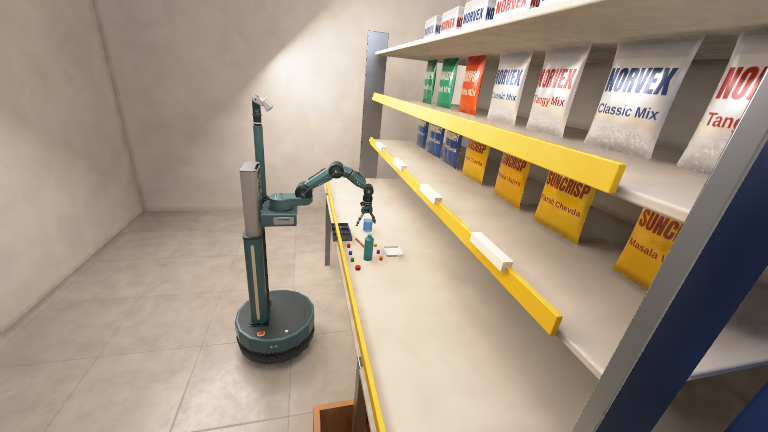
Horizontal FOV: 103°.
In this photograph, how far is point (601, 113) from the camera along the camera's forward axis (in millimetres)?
1210

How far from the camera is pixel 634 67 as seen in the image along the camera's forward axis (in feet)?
3.571

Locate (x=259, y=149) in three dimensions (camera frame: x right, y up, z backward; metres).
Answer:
(-0.736, 0.393, -1.818)

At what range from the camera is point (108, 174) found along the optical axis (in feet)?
10.615

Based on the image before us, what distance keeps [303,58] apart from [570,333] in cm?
383.0

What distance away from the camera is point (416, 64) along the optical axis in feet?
12.967

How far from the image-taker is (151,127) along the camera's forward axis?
356.1 centimetres

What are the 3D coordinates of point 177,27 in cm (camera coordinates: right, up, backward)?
(-217.9, 199.0, -324.5)

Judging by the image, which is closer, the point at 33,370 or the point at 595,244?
the point at 595,244

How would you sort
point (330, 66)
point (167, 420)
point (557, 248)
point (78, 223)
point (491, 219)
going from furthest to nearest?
point (330, 66)
point (78, 223)
point (167, 420)
point (491, 219)
point (557, 248)

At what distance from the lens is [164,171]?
378.2 centimetres

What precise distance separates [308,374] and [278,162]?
9.279 ft

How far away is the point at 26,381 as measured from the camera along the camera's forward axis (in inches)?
70.94

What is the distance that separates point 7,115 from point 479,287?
3.371m

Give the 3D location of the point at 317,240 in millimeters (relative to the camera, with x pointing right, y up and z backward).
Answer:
(-789, -291, -3649)

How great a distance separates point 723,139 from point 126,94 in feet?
15.351

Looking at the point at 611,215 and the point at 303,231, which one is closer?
the point at 611,215

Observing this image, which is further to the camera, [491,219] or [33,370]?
[33,370]

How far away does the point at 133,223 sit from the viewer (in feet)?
11.831

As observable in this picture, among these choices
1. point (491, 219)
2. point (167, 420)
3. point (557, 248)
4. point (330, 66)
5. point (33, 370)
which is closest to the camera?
point (557, 248)

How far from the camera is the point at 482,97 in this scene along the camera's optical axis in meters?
3.045

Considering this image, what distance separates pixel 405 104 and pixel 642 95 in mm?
1270

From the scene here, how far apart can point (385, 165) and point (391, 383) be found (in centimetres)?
354.2
